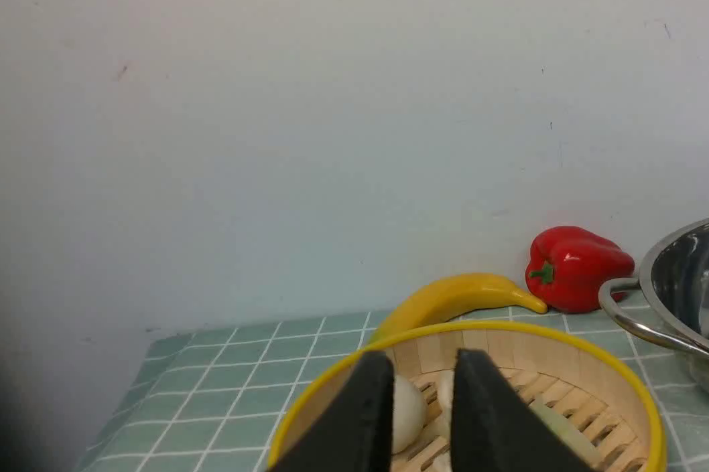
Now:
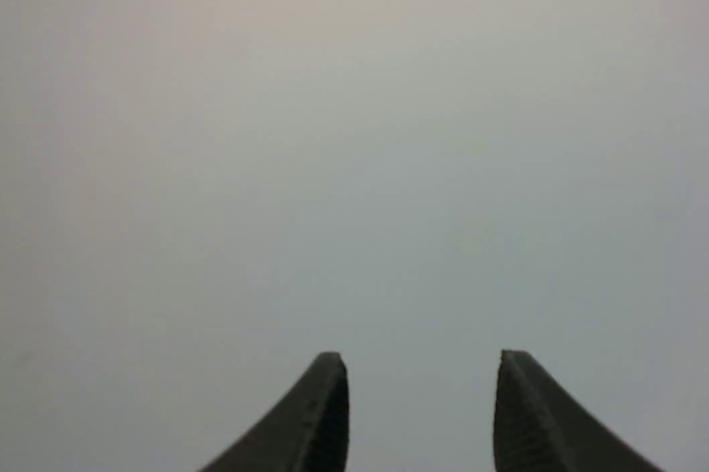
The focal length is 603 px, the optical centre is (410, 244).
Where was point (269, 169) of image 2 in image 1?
out of view
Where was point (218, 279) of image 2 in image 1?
out of view
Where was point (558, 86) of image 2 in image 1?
out of view
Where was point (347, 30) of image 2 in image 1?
out of view
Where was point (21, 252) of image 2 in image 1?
out of view
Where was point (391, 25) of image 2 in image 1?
out of view
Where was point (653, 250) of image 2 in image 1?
out of view
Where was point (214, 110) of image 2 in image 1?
out of view
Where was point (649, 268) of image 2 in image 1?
out of view
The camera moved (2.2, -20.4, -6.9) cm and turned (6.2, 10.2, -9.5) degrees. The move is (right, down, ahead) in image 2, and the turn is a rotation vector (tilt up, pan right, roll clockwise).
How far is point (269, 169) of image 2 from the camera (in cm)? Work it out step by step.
Same point in image 1: out of view, so can't triangulate
Depth by eye ≈ 42.6 cm
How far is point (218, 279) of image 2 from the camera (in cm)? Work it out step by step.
Same point in image 1: out of view, so can't triangulate
Depth by eye ≈ 44.7 cm
